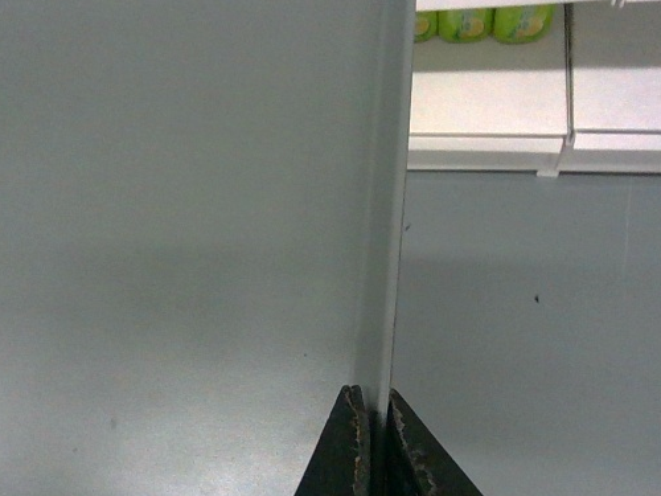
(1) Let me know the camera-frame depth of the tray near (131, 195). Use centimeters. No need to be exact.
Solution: 13 cm.
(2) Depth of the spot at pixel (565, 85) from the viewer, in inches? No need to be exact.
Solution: 37 in.
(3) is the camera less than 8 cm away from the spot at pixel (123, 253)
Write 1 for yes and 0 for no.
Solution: 0
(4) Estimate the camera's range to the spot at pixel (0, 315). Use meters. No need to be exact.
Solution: 0.13 m.
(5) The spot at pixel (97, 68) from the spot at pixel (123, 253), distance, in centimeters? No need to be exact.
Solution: 5 cm.
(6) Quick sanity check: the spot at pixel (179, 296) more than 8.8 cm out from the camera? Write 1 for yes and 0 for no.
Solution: 1
